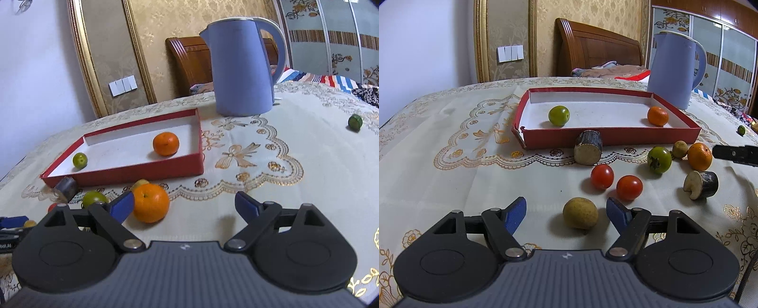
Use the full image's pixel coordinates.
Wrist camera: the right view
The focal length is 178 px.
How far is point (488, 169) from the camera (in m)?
0.205
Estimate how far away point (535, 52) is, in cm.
97.5
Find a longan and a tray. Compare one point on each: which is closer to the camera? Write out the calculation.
Longan: pixel (580, 213), depth ≈ 13.7 cm
Tray: pixel (606, 136), depth ≈ 23.9 cm
Comparison: 13.7 < 23.9
Closer to the camera: longan
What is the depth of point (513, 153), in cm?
23.3
